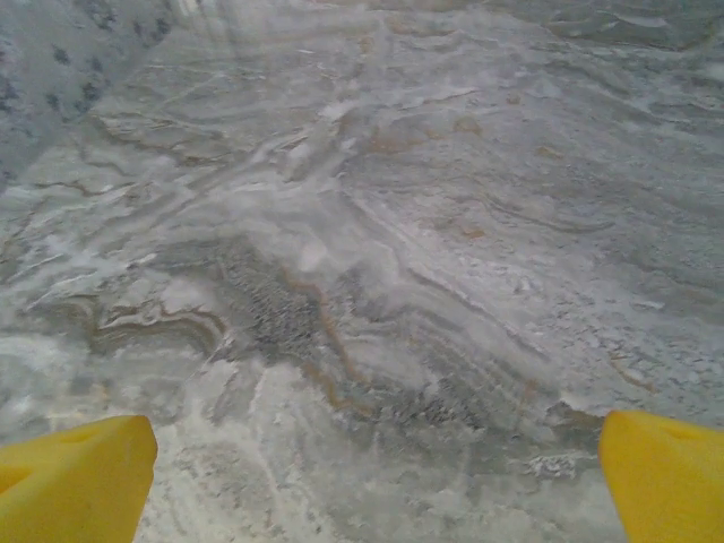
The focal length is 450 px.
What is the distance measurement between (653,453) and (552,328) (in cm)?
7.6

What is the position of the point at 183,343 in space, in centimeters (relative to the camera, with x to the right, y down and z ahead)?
(-6.7, 2.6, 16.2)

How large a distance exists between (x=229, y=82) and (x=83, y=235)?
139 millimetres

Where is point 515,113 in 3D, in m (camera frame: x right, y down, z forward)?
(0.077, -0.082, 0.229)

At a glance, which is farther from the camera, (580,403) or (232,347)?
(232,347)

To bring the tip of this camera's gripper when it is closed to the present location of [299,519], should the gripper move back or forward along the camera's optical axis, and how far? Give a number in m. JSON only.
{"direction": "forward", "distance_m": 0.029}

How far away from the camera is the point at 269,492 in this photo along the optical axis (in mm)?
127

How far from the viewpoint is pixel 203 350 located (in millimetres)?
160

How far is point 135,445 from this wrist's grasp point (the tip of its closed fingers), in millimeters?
48

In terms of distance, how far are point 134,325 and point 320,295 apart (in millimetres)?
73

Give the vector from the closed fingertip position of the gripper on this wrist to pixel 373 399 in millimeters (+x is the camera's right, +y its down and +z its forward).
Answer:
(1, 6, 48)

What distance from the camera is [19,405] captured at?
153mm

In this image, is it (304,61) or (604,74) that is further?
(304,61)

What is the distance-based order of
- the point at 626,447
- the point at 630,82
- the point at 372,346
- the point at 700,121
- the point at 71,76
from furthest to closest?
the point at 71,76 → the point at 630,82 → the point at 700,121 → the point at 372,346 → the point at 626,447

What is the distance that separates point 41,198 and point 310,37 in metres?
0.20

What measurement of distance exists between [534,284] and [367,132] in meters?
0.12

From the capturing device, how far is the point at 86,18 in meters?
0.33

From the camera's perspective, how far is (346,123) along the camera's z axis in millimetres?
239

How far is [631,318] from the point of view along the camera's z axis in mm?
149

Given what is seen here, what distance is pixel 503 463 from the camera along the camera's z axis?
0.12m

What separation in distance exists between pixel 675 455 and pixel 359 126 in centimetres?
20.6

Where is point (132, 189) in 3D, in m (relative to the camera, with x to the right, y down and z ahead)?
(-0.119, -0.042, 0.224)

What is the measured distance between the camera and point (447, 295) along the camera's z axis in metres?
0.16

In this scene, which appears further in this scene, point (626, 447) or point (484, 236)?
point (484, 236)

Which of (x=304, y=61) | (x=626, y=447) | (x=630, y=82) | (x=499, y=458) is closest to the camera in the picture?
(x=626, y=447)

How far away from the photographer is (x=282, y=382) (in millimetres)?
148

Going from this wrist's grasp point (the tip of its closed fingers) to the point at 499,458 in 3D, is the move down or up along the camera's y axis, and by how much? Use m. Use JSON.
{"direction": "down", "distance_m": 0.018}
